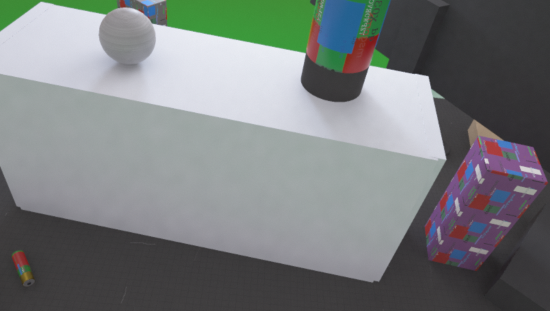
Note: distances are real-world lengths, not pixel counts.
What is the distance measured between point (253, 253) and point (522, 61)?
0.460m

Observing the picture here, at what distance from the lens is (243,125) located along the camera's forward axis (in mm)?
462

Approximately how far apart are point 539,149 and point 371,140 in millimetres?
317

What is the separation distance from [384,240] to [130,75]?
1.204 feet

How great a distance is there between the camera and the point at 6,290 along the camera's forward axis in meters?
0.537

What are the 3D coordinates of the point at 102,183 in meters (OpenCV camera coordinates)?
(-0.224, 0.037, 0.561)

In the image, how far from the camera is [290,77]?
53.4cm

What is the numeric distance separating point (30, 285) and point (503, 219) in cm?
61.3

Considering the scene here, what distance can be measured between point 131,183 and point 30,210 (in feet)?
0.627

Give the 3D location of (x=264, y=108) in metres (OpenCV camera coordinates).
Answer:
(-0.012, -0.052, 0.481)

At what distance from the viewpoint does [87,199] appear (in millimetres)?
587

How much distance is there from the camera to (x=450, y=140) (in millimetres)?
885

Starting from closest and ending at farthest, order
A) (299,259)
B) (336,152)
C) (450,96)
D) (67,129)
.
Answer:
(336,152)
(67,129)
(299,259)
(450,96)

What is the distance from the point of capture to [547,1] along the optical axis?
0.558 metres

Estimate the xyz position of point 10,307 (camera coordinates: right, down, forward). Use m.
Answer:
(-0.319, 0.183, 0.523)

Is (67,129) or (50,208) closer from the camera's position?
(67,129)

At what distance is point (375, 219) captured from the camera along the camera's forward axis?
0.529m

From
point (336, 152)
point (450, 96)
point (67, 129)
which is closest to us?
point (336, 152)

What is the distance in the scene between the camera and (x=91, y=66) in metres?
0.497

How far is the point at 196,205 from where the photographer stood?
56.2cm

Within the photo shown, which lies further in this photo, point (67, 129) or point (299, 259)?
point (299, 259)

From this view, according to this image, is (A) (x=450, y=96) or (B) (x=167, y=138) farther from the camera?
(A) (x=450, y=96)

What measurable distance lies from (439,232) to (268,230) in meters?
0.257
